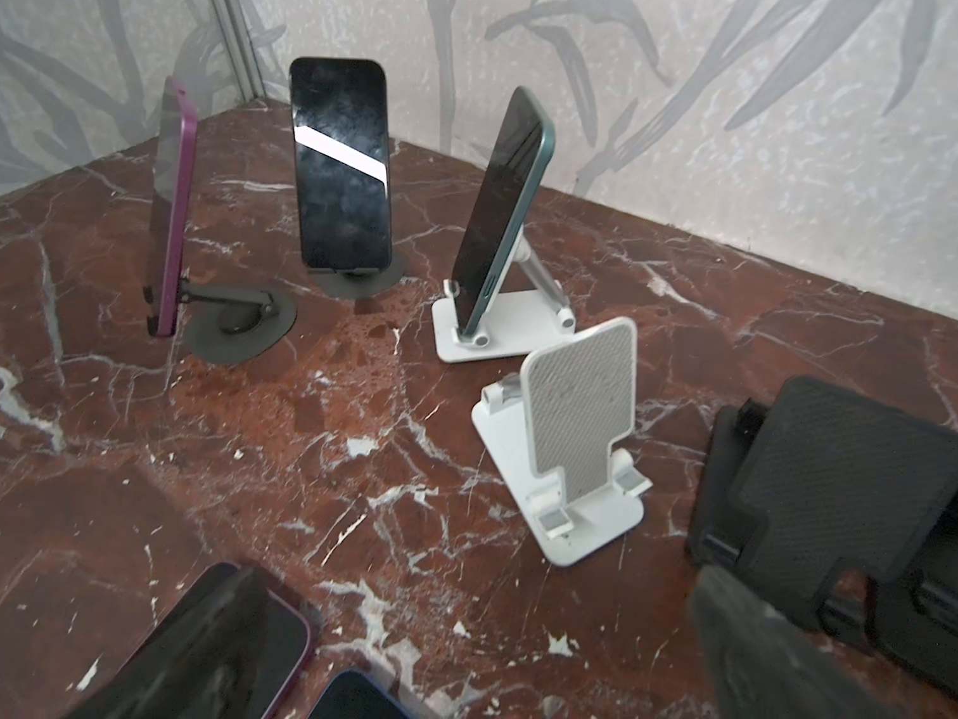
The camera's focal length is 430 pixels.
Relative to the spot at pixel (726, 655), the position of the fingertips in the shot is higher.
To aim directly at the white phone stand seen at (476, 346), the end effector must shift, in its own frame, down.
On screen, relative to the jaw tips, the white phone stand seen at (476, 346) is higher.
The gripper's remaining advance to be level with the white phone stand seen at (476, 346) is 22.3 cm.
